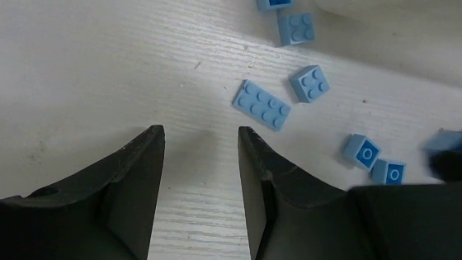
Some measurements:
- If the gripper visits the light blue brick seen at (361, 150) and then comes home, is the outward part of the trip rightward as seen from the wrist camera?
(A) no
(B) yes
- B
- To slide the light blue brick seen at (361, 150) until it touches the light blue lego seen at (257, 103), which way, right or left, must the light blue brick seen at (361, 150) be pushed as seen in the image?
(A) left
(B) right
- A
